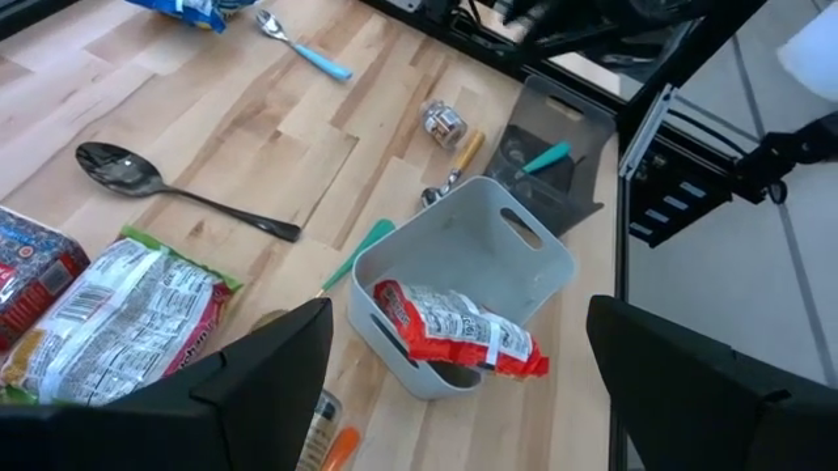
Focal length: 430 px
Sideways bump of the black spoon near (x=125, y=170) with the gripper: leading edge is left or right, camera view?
Left.

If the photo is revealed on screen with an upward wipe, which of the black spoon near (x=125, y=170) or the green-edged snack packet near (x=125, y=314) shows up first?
The green-edged snack packet.

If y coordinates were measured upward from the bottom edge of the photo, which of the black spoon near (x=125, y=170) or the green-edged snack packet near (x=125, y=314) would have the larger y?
The black spoon.

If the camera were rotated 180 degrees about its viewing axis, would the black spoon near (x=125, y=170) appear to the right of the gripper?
Yes.

